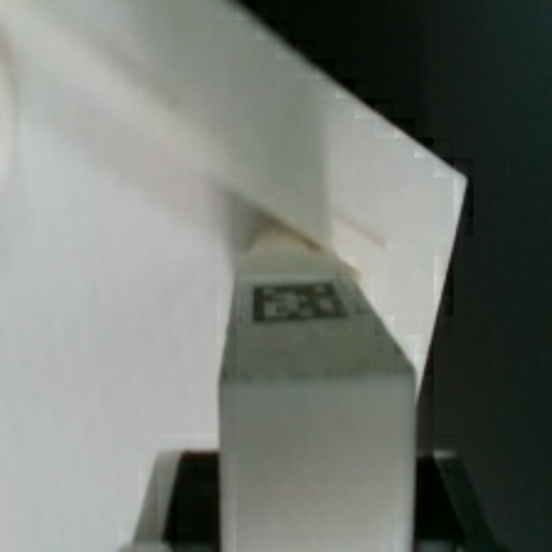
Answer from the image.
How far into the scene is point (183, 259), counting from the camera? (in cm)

Roughly 14.5 centimetres.

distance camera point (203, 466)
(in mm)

Roughly 79 millimetres.

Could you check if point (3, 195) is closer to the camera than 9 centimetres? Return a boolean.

False

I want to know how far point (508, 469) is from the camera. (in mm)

Roughly 165 millimetres.

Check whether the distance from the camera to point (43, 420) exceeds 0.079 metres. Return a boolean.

True

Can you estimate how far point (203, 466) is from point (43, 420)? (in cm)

Roughly 10.1 centimetres.

